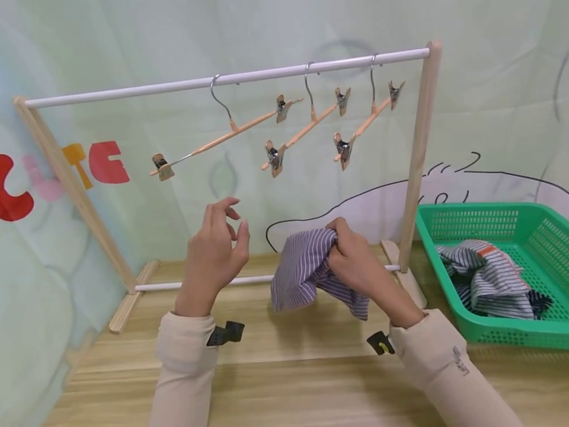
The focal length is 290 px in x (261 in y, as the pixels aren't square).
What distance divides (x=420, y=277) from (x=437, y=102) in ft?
1.265

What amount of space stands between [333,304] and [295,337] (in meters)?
0.104

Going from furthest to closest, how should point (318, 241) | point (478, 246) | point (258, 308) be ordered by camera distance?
1. point (258, 308)
2. point (478, 246)
3. point (318, 241)

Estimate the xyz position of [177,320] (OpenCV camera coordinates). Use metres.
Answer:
(-0.126, 0.139, 0.335)

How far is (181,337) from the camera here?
32.5cm

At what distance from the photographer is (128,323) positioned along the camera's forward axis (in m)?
0.559

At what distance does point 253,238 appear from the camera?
0.708 meters

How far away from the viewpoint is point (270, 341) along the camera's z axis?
510 millimetres

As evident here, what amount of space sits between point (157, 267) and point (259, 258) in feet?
0.834

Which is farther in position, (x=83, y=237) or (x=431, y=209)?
(x=431, y=209)

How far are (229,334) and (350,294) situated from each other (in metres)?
0.197

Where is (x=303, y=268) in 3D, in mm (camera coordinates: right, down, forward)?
(28, 89, 421)

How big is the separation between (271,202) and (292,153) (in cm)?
13.3

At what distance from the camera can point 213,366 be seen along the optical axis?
0.344m

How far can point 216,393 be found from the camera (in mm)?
433

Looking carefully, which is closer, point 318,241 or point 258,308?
point 318,241

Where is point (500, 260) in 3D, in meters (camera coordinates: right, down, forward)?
(0.328, 0.078, 0.450)

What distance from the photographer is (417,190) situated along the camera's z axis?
50.4 centimetres

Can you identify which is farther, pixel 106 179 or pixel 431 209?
pixel 431 209

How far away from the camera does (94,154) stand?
565mm

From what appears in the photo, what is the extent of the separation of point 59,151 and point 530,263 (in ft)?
2.977

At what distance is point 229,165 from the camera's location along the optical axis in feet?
1.972

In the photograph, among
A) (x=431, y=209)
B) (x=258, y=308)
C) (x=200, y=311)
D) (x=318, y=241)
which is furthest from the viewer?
(x=431, y=209)
